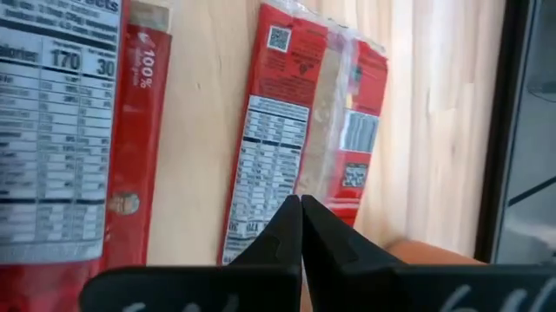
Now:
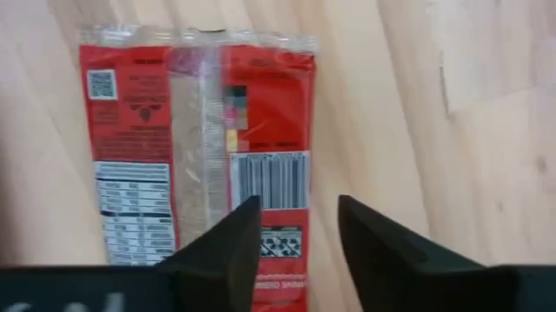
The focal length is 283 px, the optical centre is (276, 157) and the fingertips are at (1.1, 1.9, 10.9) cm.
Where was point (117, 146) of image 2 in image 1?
[277, 88]
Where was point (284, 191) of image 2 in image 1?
[365, 140]
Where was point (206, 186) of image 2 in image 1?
[332, 129]
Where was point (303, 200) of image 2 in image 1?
[371, 148]
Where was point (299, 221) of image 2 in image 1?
[367, 161]
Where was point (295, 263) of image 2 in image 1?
[359, 191]
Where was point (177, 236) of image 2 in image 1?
[300, 165]
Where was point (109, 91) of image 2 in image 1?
[283, 45]
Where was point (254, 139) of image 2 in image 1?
[359, 103]
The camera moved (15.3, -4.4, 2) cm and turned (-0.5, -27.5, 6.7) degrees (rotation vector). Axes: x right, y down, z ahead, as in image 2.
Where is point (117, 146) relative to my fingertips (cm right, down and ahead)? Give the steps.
Same point in image 1: (277, 88)
Lens distortion: small
With the camera's turn undone = (277, 88) rotated by (0.5, 27.5, -6.7) degrees = (414, 68)
Shift in x = 414 - 117 = 297 px
Pixels from centre = 414 - 276 = 138 px
Depth = (focal length * move right - pixels from centre * move ahead) / shift = (283 * 15.3 - 138 * 2) / 297 = (4329.9 - 276) / 297 = 4053.9 / 297 = 13.6 cm
Right of the camera = (x - centre x) * depth / focal length = (117 - 276) * 13.6 / 283 = -7.6 cm
Down from the camera = (y - centre y) * depth / focal length = (146 - 157) * 13.6 / 283 = -0.5 cm
From the fingertips = (right, down, depth) - fingertips = (-7.6, -0.5, 13.6) - (1.1, 1.9, 10.9) = (-8.7, -2.4, 2.7) cm
Between the fingers? no
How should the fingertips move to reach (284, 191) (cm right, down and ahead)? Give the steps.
Same point in image 1: (365, 140)
Lens distortion: small
With the camera's turn undone = (365, 140) rotated by (0.5, 27.5, -6.7) degrees = (554, 107)
Shift in x = 554 - 284 = 270 px
Pixels from centre = 554 - 276 = 278 px
Depth = (focal length * move right - pixels from centre * move ahead) / shift = (283 * 15.3 - 278 * 2) / 270 = (4329.9 - 556) / 270 = 3773.9 / 270 = 14.0 cm
Right of the camera = (x - centre x) * depth / focal length = (284 - 276) * 14.0 / 283 = 0.4 cm
Down from the camera = (y - centre y) * depth / focal length = (191 - 157) * 14.0 / 283 = 1.7 cm
From the fingertips = (right, down, depth) - fingertips = (0.4, 1.7, 14.0) - (1.1, 1.9, 10.9) = (-0.7, -0.2, 3.1) cm
Between the fingers? no
